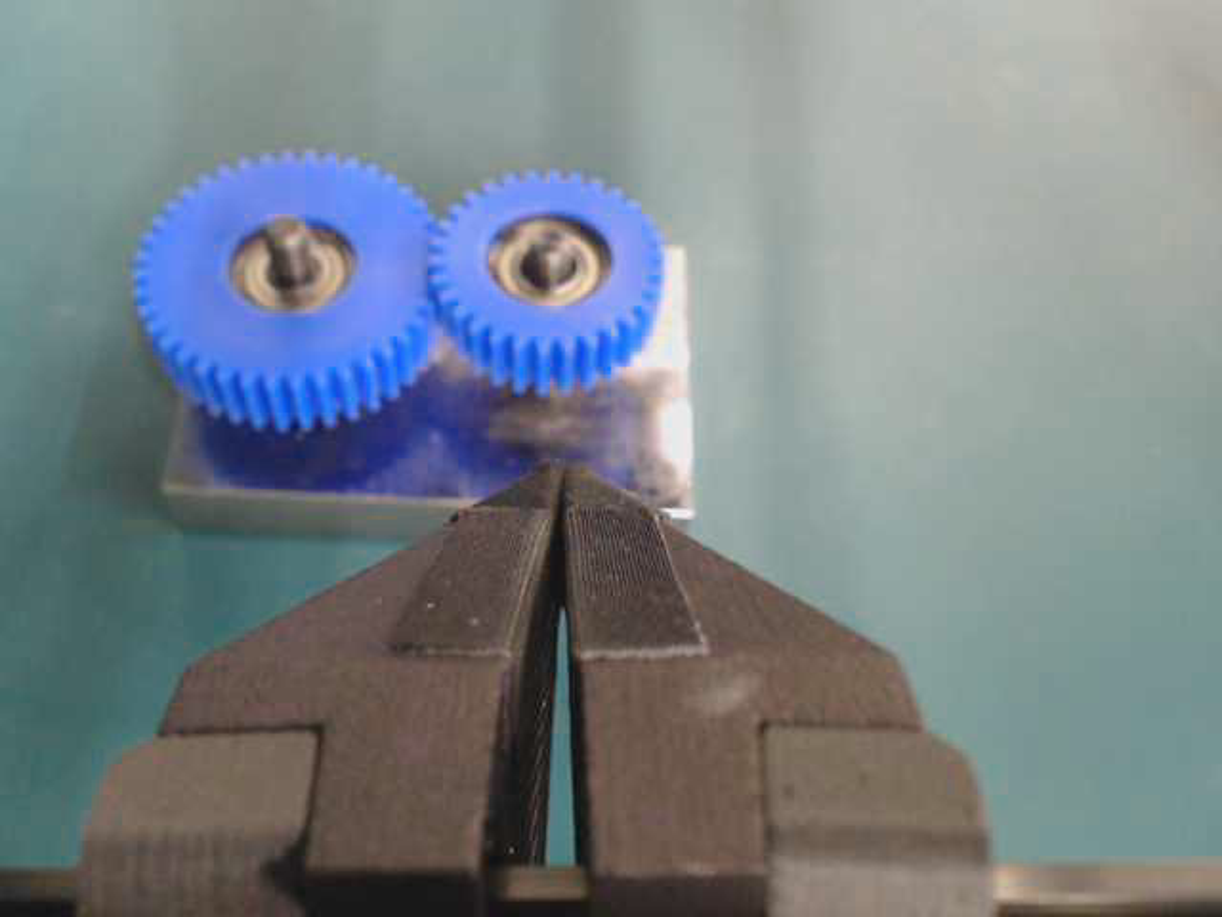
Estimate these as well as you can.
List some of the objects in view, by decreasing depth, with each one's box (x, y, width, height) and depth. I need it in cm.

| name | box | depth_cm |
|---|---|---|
| silver metal block | [162, 246, 533, 293] | 35.0 |
| blue plastic gear | [134, 153, 298, 279] | 30.9 |
| blue plastic gear | [430, 172, 233, 223] | 30.5 |

